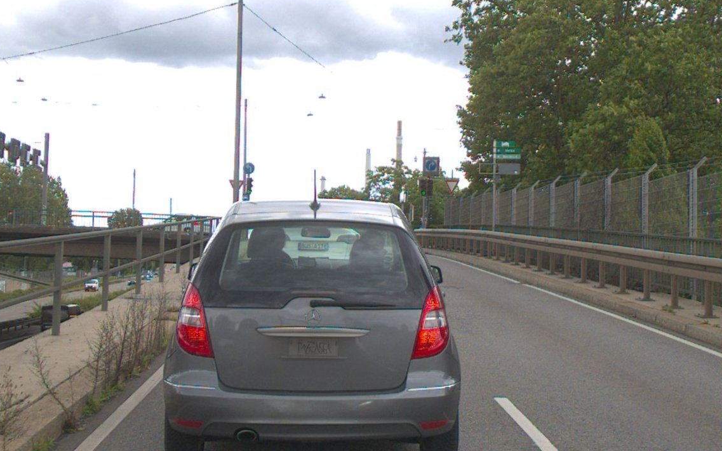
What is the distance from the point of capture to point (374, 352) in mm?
5765

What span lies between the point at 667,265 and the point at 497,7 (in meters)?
30.4

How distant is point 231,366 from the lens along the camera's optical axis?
18.6ft

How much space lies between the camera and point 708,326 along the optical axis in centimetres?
1295

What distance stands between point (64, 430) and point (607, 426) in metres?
3.86

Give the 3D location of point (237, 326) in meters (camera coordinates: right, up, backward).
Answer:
(-0.68, -0.54, -5.69)

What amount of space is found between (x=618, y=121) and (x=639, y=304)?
16529 millimetres

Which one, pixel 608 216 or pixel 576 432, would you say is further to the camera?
pixel 608 216

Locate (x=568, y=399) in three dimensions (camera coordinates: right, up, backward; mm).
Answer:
(1757, -1406, -8720)

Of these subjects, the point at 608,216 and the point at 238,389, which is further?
the point at 608,216

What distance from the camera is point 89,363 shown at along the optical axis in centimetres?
894

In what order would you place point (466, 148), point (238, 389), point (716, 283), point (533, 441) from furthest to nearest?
point (466, 148), point (716, 283), point (533, 441), point (238, 389)

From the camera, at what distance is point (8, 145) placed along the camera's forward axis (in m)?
67.1

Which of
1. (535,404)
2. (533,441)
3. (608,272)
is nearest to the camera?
(533,441)

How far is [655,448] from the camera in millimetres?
6930

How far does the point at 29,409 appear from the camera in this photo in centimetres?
708

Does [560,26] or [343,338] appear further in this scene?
[560,26]

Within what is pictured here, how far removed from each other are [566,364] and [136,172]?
47478 mm

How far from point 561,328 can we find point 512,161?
27119mm

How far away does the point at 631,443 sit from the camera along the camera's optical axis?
23.3 ft

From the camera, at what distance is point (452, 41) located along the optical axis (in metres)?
44.0

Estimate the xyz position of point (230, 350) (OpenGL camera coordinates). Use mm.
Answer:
(-727, -666, -5728)

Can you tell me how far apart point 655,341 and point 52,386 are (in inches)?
296
